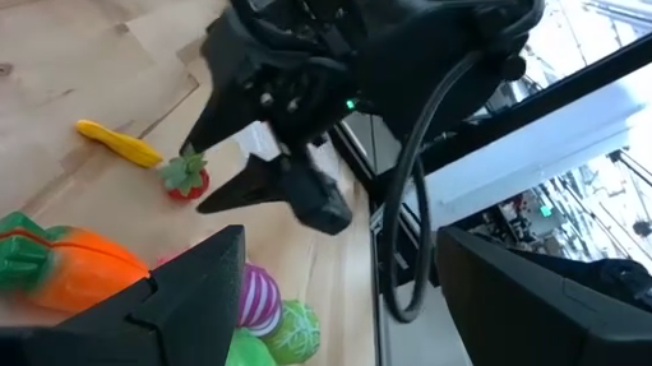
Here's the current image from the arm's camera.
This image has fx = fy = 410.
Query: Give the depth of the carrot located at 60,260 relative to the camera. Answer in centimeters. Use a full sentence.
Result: The camera is separated from the carrot located at 60,260 by 18.3 centimeters.
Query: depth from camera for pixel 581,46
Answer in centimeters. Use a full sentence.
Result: Seen from the camera, pixel 581,46 lies at a depth of 408.2 centimeters.
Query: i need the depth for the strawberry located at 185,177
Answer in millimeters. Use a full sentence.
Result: From the lens, the strawberry located at 185,177 is about 310 millimeters away.
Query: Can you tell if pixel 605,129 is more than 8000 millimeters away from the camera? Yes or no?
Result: No.
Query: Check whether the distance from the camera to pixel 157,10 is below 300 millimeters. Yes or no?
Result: No.
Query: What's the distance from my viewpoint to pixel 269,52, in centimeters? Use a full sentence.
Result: From the lens, pixel 269,52 is about 22.7 centimeters away.
